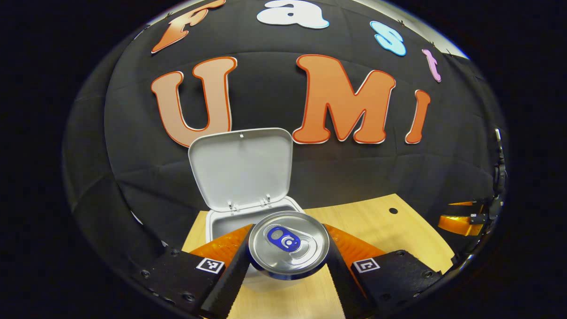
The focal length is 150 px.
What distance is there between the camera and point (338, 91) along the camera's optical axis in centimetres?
38.4

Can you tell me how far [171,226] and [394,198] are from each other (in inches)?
51.40

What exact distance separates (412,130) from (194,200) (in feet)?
3.56

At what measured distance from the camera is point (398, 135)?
1.646 feet

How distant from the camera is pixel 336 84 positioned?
0.37 metres

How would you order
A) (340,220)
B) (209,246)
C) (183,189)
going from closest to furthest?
(209,246) → (183,189) → (340,220)

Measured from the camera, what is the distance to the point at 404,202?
647mm

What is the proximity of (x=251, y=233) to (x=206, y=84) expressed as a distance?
1.406 ft

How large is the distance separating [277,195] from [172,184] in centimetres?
47.1

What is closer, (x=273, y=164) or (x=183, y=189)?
(x=273, y=164)

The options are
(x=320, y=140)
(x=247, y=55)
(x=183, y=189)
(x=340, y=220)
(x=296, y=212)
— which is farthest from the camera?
(x=340, y=220)

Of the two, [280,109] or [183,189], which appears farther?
[183,189]

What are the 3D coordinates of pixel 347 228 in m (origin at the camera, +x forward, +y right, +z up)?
(0.551, 0.281, -0.342)

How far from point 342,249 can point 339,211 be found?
661 mm

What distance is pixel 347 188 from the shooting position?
2.063 feet

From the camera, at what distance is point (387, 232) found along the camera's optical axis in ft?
1.56

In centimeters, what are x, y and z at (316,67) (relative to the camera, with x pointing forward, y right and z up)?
(34.6, 9.2, 29.7)

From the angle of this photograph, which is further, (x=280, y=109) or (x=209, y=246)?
(x=280, y=109)

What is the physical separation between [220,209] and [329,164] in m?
0.40

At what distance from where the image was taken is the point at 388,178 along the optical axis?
25.20 inches

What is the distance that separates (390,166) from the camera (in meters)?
0.60

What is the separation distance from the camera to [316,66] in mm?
344

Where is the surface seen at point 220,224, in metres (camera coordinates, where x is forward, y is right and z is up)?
(0.311, -0.154, -0.176)
